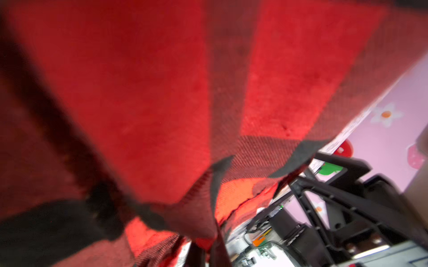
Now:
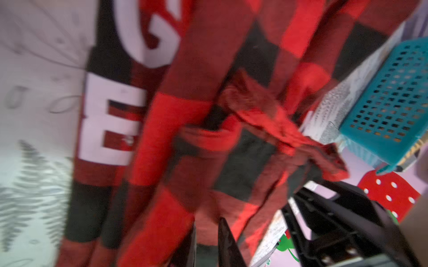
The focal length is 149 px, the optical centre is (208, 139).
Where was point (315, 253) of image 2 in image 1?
moved
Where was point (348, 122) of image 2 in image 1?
out of view
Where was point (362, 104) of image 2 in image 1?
out of view
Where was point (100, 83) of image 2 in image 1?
out of view
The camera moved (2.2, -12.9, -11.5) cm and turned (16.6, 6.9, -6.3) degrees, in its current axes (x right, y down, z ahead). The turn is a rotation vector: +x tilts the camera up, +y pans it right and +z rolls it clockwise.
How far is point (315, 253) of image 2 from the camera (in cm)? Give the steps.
Same point in image 1: it moved, so can't triangulate
Depth by eye ≈ 13.8 cm
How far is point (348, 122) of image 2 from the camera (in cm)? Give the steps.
Same point in image 1: out of view, so can't triangulate
Depth by eye ≈ 31.8 cm
